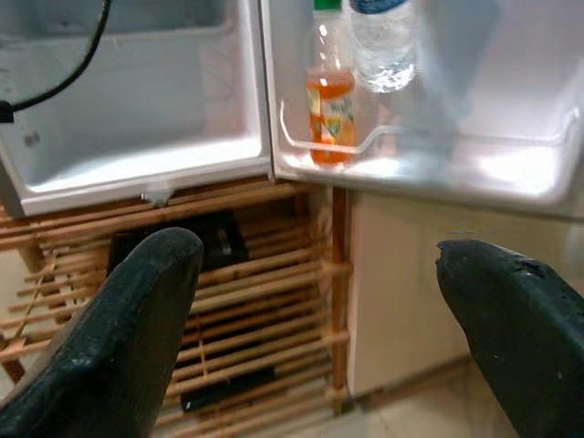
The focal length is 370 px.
Prompt: distance from the spot at pixel (513, 22) to the spot at pixel (490, 319) (cm)? Roughly is fine. Just the number.
Response: 35

Prompt: Does the spot at pixel (573, 302) lie beyond 3 centimetres of the camera? Yes or no?
Response: yes

Prompt: How far is the spot at pixel (314, 273) from the spot at pixel (55, 305) (cm)? Roughly is fine. Just the number.
Response: 48

Prompt: Please verify whether the lens is less than 110 centimetres from the spot at pixel (314, 273). Yes or no?
Response: yes

Prompt: distance camera the spot at pixel (513, 22)
(in cm) Roughly is fine. Just the number.
Response: 32

Prompt: Distance, the spot at pixel (573, 302) to the spot at pixel (464, 113) (cm)? Roughly is fine. Just the number.
Response: 36

Prompt: I need to know if the spot at pixel (490, 319) is closer than 6 centimetres to the camera. Yes or no?
Response: no

Prompt: Tell me the distance from the camera to the spot at pixel (52, 311). (in cm) Roughly is fine. Just the number.
Response: 64

